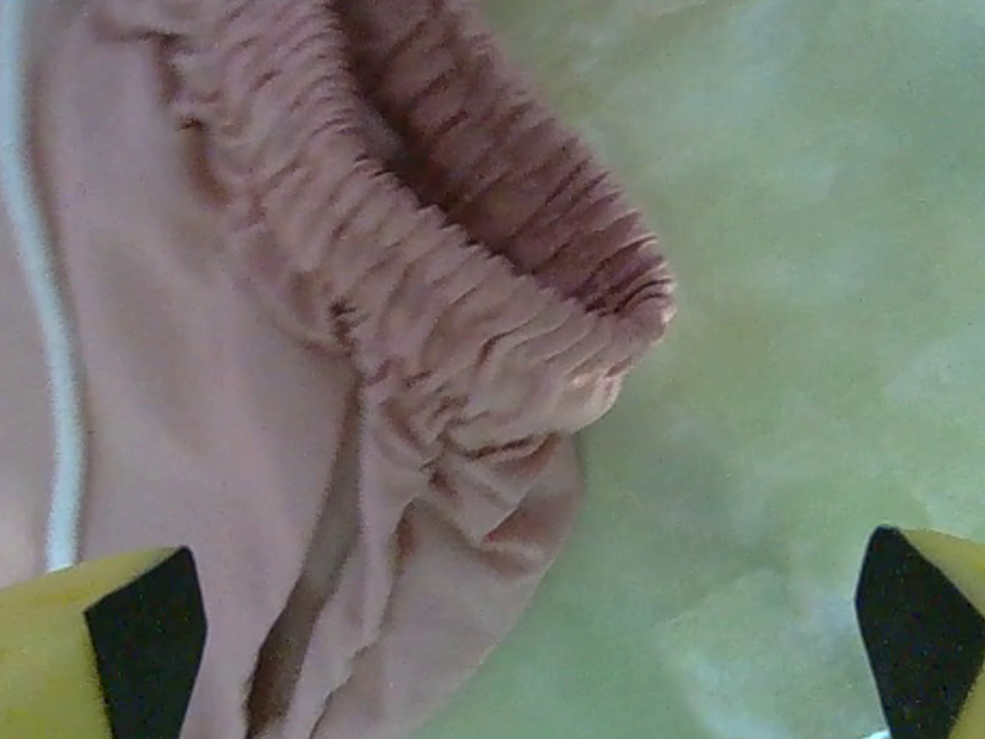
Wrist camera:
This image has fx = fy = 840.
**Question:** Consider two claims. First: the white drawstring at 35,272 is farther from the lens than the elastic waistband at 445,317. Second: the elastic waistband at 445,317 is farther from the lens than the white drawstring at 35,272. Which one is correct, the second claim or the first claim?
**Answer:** the first claim

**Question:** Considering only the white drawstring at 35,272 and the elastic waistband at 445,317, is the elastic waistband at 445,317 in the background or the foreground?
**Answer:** the foreground

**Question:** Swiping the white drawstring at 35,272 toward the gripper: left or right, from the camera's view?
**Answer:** right

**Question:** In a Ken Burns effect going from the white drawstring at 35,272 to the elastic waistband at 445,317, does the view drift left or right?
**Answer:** right

